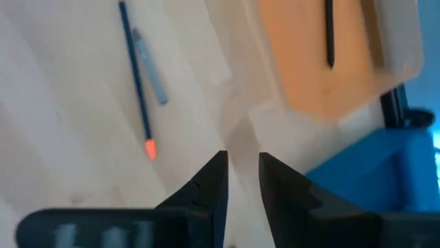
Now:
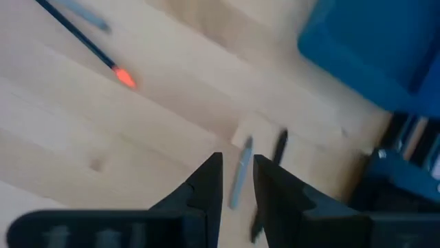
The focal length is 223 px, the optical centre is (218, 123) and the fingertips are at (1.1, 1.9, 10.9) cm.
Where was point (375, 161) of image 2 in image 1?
out of view
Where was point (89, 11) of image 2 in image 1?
[162, 88]
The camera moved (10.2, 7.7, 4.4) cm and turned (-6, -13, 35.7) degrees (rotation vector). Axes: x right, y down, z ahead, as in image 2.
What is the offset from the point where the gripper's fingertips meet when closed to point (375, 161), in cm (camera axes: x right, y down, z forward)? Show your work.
Match in image 1: out of view, so can't triangulate
Estimated depth: about 28.4 cm
Right of the camera: about 20.2 cm
Down from the camera: about 4.8 cm
Offset = (right, down, depth) - fingertips = (20.2, 4.8, 28.4) - (1.1, 1.9, 10.9) = (19.1, 2.9, 17.5) cm
If I closed now, would that point be between the fingertips? no
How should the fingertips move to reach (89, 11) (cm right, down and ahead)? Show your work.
Match in image 1: (162, 88)
Lens distortion: small
Without the rotation = (162, 88) rotated by (6, 13, -35.7) degrees = (194, 90)
Shift in x = 194 - 89 = 105 px
Pixels from centre = 194 - 218 = -24 px
Depth = (focal length * move right - pixels from centre * move ahead) / shift = (223 * 10.2 - (-24) * 4.4) / 105 = (2274.6 - (-105.6)) / 105 = 2380.2 / 105 = 22.7 cm
Right of the camera: about -13.4 cm
Down from the camera: about -11.6 cm
Offset = (right, down, depth) - fingertips = (-13.4, -11.6, 22.7) - (1.1, 1.9, 10.9) = (-14.5, -13.5, 11.8) cm
If I closed now, would that point be between the fingertips? no
